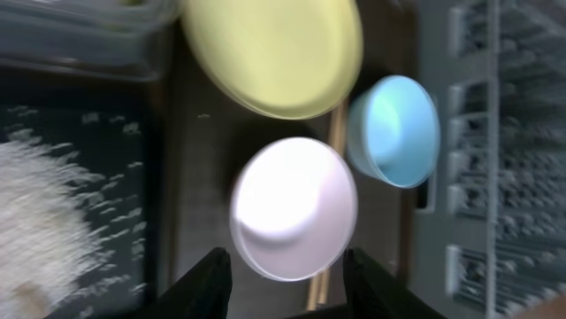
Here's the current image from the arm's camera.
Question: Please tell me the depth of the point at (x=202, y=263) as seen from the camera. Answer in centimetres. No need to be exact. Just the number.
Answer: 8

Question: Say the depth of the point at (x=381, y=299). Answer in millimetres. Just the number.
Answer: 62

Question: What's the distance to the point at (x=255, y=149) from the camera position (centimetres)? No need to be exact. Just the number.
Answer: 27

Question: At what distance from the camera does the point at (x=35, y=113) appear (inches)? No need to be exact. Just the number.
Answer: 8

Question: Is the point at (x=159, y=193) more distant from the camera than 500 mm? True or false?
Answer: False.

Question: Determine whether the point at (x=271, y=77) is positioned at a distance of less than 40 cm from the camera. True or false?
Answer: True.

